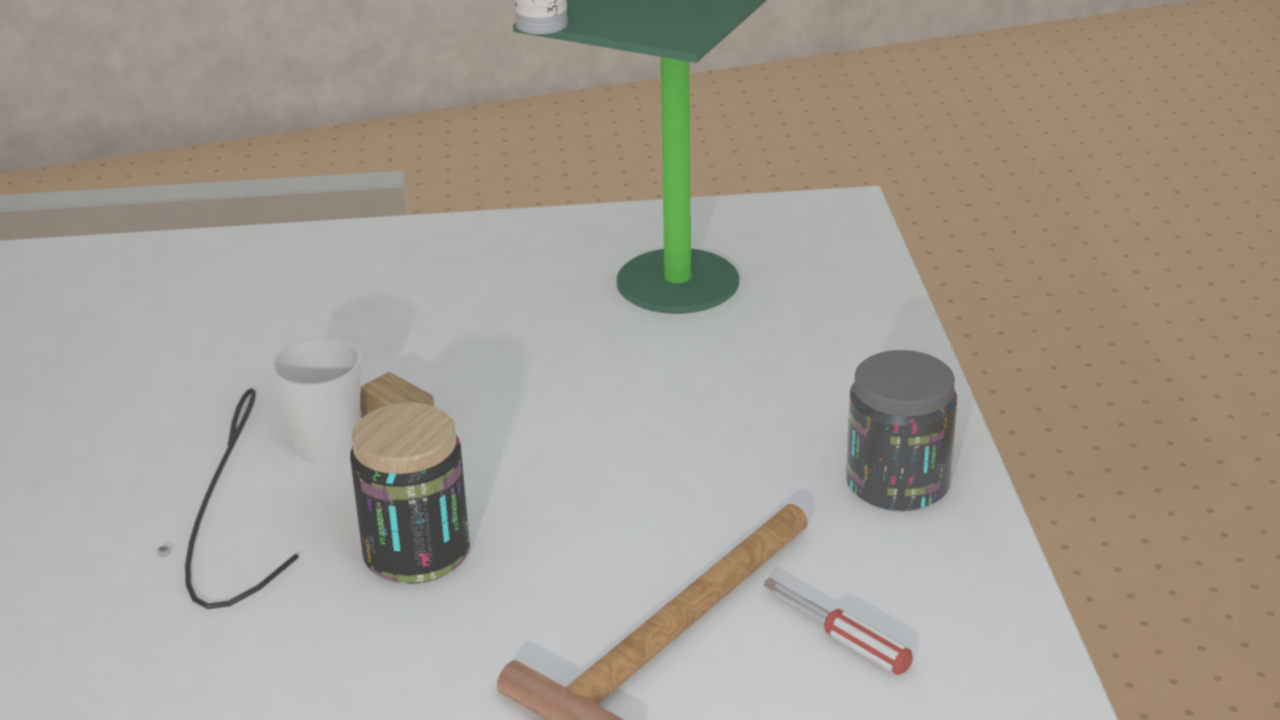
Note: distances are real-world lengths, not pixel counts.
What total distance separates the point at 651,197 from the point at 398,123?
0.628m

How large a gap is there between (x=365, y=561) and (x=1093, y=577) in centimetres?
134.9

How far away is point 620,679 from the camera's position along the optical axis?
1.340 meters

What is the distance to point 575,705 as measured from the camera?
51.25 inches

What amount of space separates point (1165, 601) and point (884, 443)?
1138 millimetres

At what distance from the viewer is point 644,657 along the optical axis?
4.455 feet

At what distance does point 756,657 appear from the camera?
137.9 cm

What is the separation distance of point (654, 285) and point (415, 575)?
49.4 cm

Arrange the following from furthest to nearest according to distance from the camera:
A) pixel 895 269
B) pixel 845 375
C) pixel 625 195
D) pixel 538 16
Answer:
1. pixel 625 195
2. pixel 895 269
3. pixel 845 375
4. pixel 538 16

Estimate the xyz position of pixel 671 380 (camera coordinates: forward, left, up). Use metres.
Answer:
(1.703, -0.029, -0.019)

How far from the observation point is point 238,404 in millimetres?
1676

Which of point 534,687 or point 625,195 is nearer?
point 534,687

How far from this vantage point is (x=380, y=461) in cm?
139.8

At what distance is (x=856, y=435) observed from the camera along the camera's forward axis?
150.9 centimetres

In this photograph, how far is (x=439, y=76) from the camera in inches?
150.54

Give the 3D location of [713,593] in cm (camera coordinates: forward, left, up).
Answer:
(141.2, -5.6, -17.8)

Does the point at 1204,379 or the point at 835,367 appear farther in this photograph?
the point at 1204,379

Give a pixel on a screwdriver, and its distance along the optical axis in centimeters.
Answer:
(851,631), 137.1 centimeters
